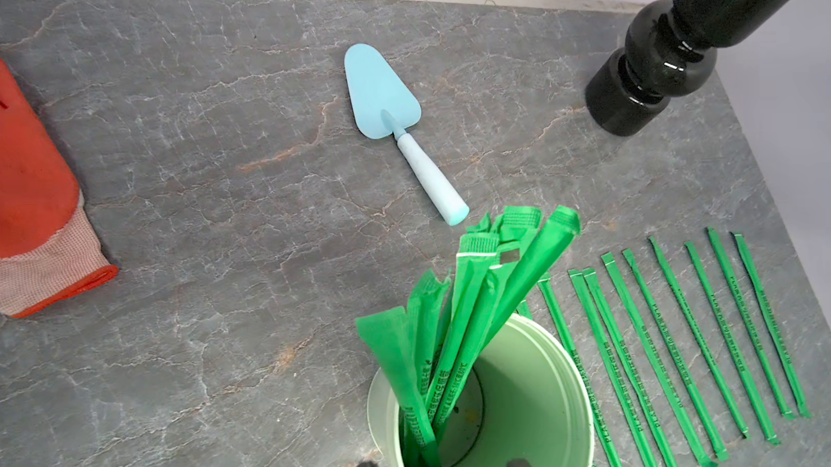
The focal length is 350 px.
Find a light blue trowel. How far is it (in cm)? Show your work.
Pixel: (385, 104)
Opposite edges: (344, 59), (467, 213)
Size in pixels = sqrt((467 - 344)**2 + (213 - 59)**2) = 197 px
Real size ~ 19.6 cm
Distance = focal length * real size / size in pixels = 350 * 19.6 / 197 = 34.8 cm
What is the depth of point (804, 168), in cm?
48.9
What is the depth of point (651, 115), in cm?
42.3
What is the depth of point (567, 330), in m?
0.362
